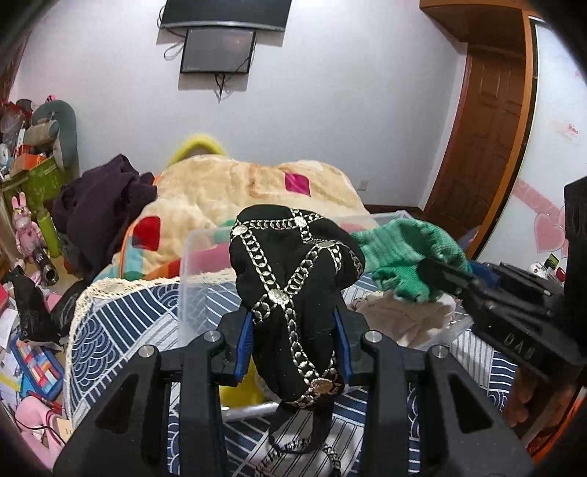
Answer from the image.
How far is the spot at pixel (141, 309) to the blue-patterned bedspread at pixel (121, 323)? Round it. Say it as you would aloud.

three centimetres

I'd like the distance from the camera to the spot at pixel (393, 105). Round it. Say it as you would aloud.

one hundred forty-five centimetres

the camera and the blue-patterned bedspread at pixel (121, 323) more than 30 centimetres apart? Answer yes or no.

no

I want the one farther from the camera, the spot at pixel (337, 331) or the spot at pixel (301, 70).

the spot at pixel (301, 70)

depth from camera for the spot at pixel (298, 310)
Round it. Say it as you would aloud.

ten centimetres

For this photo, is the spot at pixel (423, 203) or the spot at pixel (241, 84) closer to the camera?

the spot at pixel (241, 84)

